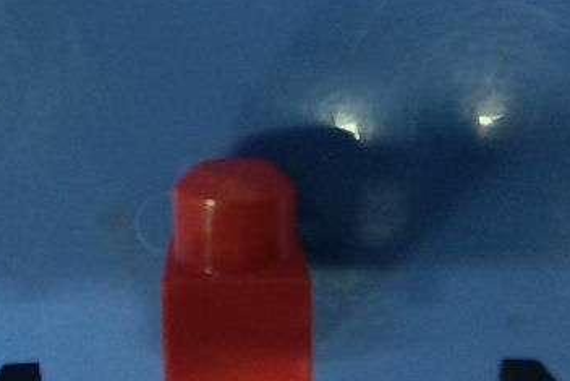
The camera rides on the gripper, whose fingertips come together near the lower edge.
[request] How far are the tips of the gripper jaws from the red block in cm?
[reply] 2.4 centimeters
